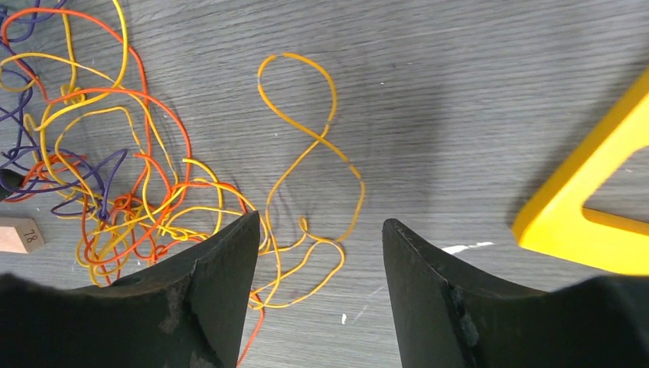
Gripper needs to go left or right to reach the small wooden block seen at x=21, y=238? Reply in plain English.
To line up with the small wooden block seen at x=21, y=238, the gripper must shift left.
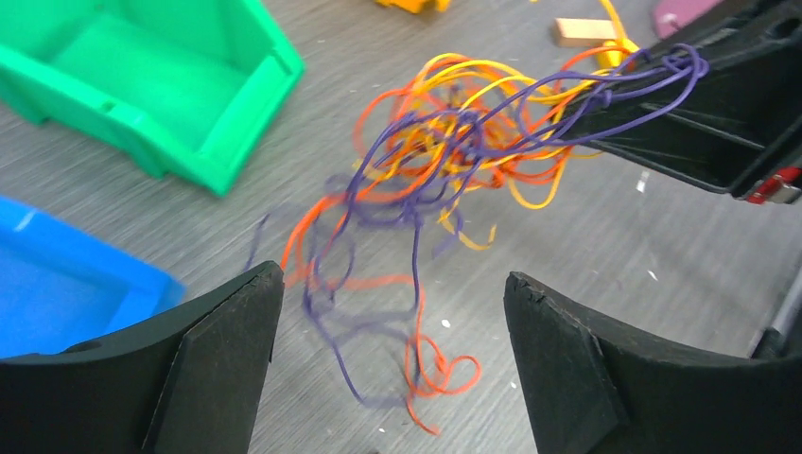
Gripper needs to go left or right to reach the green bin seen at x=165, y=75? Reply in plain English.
To line up with the green bin seen at x=165, y=75, the gripper must shift left.
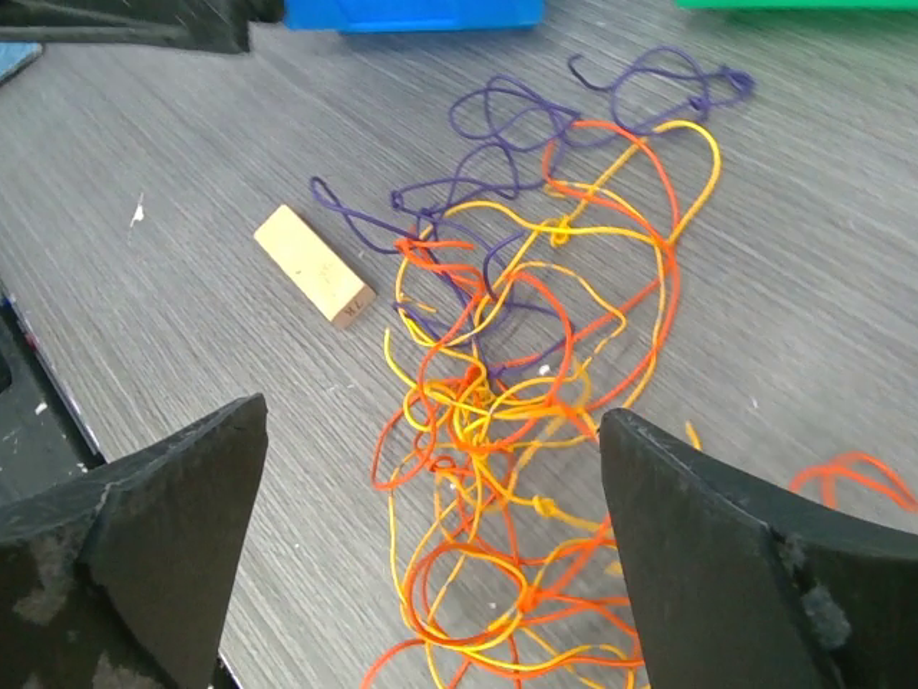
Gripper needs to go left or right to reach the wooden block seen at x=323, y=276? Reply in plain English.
To line up with the wooden block seen at x=323, y=276, the gripper must shift left.
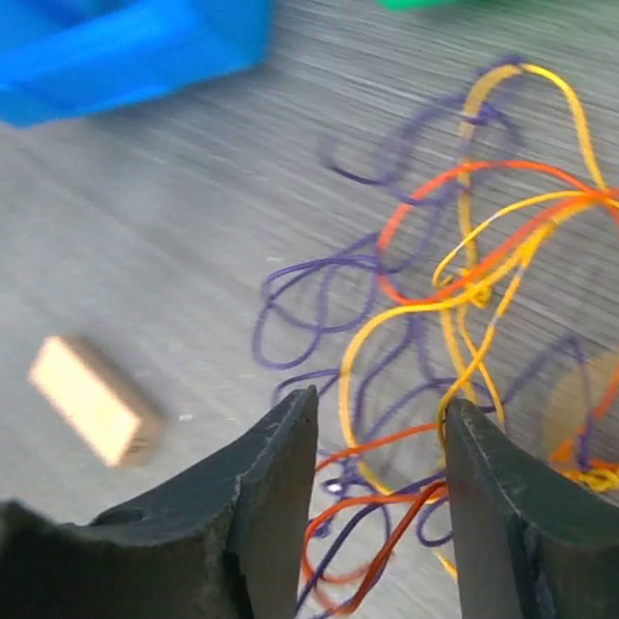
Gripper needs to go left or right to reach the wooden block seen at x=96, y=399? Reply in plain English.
To line up with the wooden block seen at x=96, y=399, the gripper must shift left.
